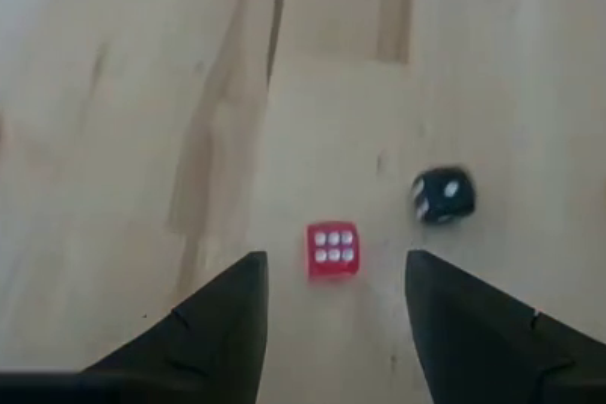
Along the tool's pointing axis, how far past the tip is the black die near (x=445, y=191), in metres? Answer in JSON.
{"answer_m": 0.028}
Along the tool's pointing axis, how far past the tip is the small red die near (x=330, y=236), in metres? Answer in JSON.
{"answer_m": 0.027}
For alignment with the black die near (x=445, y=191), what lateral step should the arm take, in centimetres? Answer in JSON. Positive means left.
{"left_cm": -3.0}
